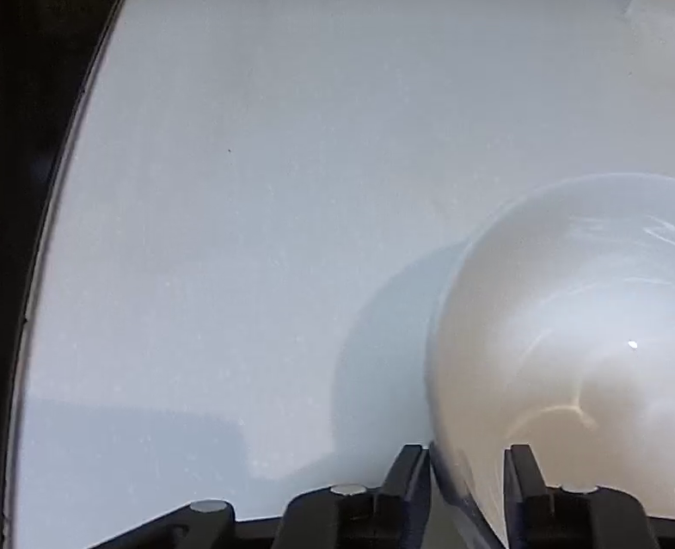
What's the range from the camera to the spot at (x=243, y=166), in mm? 292 millimeters
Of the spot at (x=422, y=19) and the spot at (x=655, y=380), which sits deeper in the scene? the spot at (x=422, y=19)
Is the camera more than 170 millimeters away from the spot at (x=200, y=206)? yes
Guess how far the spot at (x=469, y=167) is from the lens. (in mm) 296 millimeters
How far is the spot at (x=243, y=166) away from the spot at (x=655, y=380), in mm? 195 millimeters
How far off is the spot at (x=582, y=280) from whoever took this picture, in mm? 192 millimeters
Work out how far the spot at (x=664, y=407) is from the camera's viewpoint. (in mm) 197 millimeters
